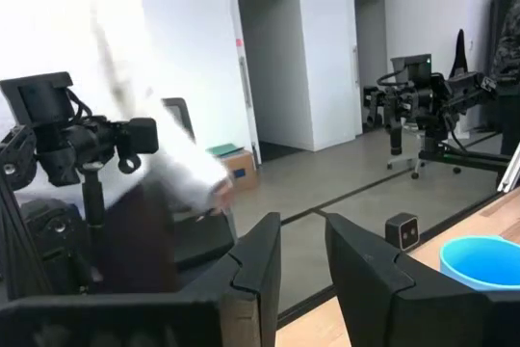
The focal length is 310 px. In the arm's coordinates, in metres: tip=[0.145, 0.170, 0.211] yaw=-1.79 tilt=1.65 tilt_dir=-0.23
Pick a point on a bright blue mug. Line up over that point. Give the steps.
Bright blue mug: pixel (495, 262)
Where the gripper would land: below the picture
Error right in the picture ≈ 0.197 m
Error up in the picture ≈ 0.188 m
Picture right, in the arm's axes = (cos(yaw), sin(yaw)) = (cos(-1.79), sin(-1.79)) = (-0.217, -0.976)
Picture up, in the arm's axes = (-sin(yaw), cos(yaw)) = (0.976, -0.217)
Move = error right * picture right + error up * picture up = 0.197 * (-0.217, -0.976) + 0.188 * (0.976, -0.217) = (0.141, -0.233) m
New position = tip + move = (0.145, 0.170) + (0.141, -0.233) = (0.286, -0.063) m
Distance to move = sqrt(0.141^2 + (-0.233)^2) = 0.272 m
Lined up before moving (within 0.02 m)? 0.272 >= 0.02, so no
